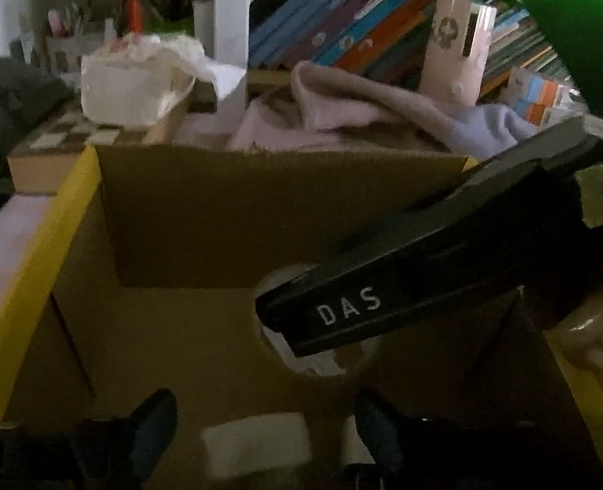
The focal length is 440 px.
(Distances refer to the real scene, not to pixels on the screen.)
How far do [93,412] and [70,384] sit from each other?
4.2cm

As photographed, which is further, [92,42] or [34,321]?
[92,42]

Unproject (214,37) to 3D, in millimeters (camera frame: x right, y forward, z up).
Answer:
(-106, 513, 269)

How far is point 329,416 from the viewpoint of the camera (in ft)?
0.794

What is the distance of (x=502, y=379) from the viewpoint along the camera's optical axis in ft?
0.702

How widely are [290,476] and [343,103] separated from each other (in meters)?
0.401

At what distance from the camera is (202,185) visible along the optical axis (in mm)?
258

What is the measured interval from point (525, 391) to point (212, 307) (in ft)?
0.680

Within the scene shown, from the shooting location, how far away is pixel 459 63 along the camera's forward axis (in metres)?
0.521

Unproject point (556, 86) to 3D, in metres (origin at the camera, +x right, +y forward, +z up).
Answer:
(0.384, 0.549, 0.246)

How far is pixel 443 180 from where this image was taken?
10.58 inches

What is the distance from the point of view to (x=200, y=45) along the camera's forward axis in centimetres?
45.0

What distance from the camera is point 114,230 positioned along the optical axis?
26.9 centimetres

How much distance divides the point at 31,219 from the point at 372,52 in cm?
50.1

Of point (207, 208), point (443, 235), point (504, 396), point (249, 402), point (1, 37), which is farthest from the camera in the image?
point (1, 37)

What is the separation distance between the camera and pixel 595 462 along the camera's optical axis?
0.423ft

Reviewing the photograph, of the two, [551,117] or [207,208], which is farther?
[551,117]

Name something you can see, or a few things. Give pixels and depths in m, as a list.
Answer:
- white soft block (257, 444): 0.224 m
